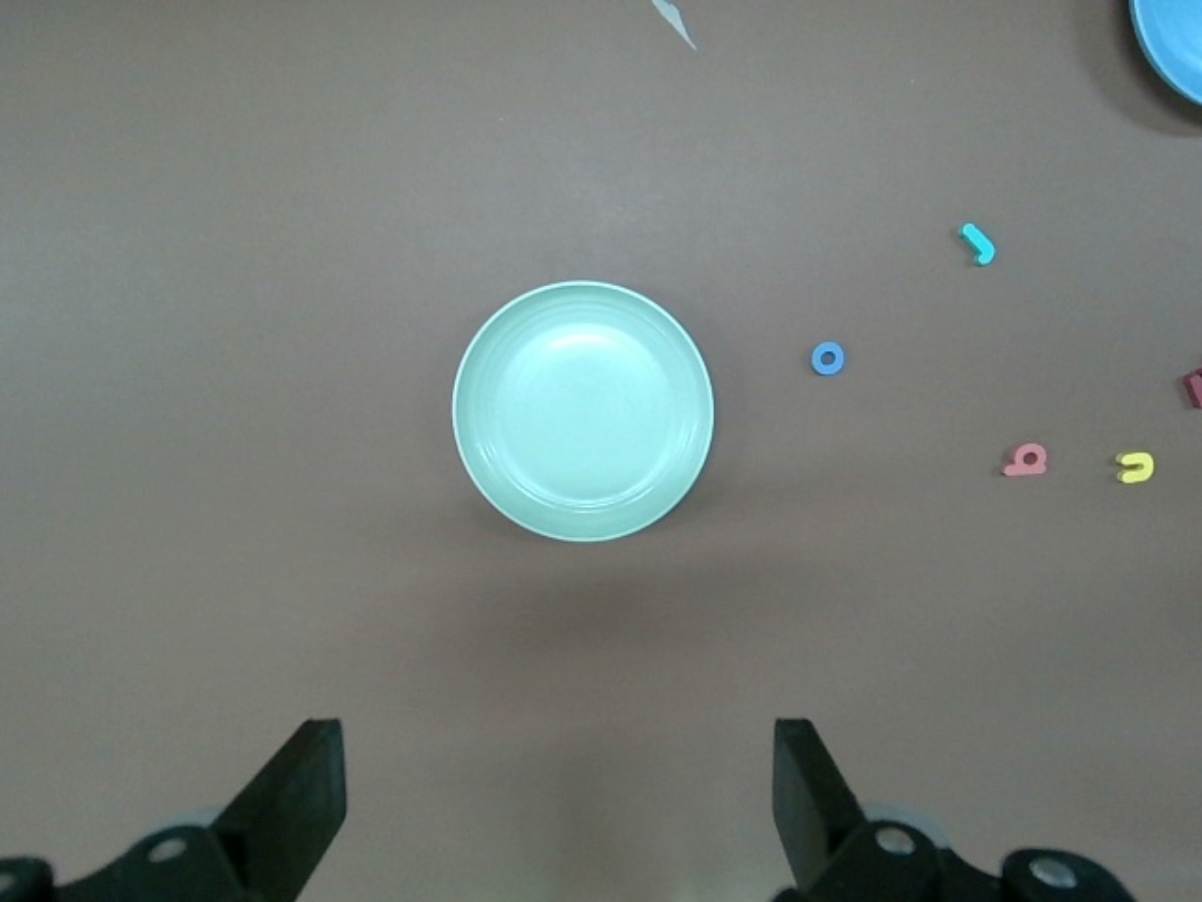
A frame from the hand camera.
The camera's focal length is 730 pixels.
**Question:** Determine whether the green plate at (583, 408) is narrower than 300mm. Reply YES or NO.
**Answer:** YES

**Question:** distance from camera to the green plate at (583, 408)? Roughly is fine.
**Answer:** 57cm

